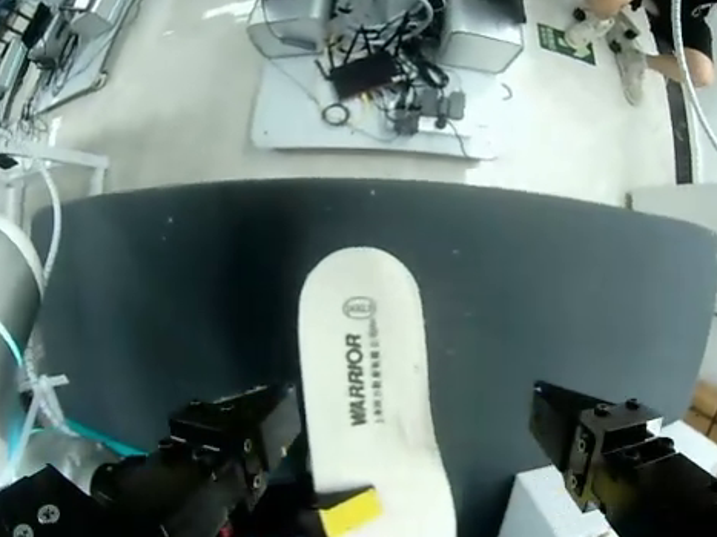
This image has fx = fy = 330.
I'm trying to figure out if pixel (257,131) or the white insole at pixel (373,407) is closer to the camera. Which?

the white insole at pixel (373,407)

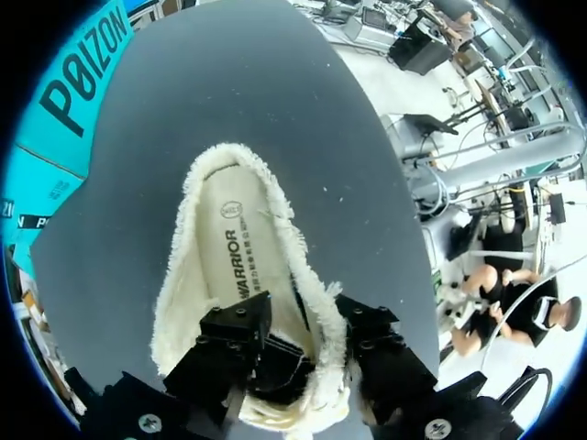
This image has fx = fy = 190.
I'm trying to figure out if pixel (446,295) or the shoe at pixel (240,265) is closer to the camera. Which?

the shoe at pixel (240,265)

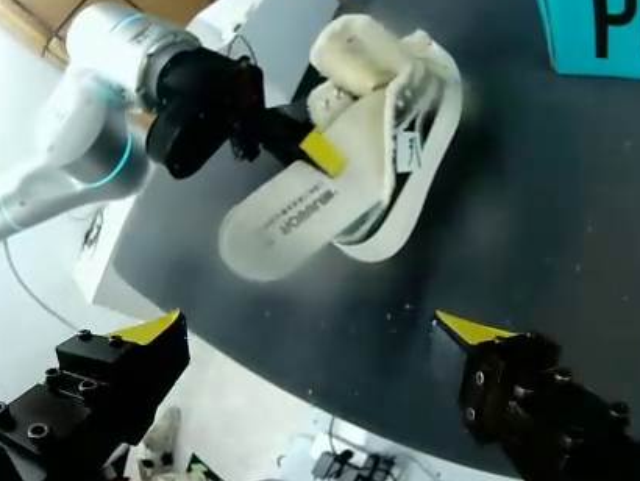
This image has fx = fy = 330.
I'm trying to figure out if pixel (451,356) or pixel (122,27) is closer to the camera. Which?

pixel (451,356)

